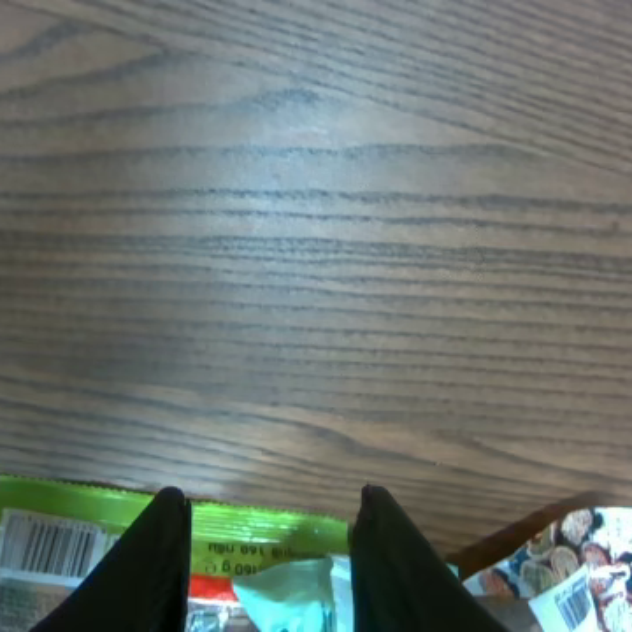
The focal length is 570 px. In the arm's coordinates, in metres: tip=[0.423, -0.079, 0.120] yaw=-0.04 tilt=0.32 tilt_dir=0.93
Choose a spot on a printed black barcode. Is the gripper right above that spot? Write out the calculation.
Printed black barcode: at (571, 603)
Where the gripper would land: (200, 341)
Offset right in the picture ≈ 0.158 m
Offset up in the picture ≈ -0.116 m
Picture right, in the arm's axes = (cos(yaw), sin(yaw)) = (cos(-0.04), sin(-0.04)) = (0.999, -0.040)
Picture up, in the arm's axes = (-sin(yaw), cos(yaw)) = (0.040, 0.999)
Move = offset right · picture right + offset up · picture up = 0.158 · (0.999, -0.040) + (-0.116) · (0.040, 0.999) = (0.153, -0.122) m
Goal = tip + move = (0.423, -0.079) + (0.153, -0.122) = (0.576, -0.201) m
Distance to move = √(0.153² + (-0.122)²) = 0.196 m
Lined up (within 0.02 m)? 0.196 ≥ 0.02, so no
